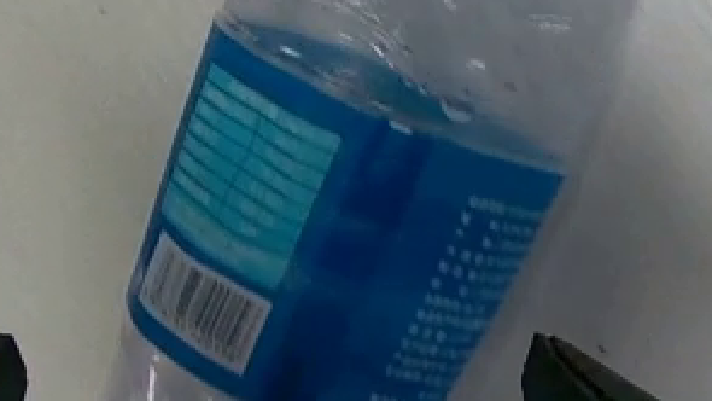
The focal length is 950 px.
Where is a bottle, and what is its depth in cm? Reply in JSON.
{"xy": [474, 20], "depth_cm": 20.7}
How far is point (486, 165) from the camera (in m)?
0.17
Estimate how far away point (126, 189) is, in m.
0.25
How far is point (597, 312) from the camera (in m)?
0.22
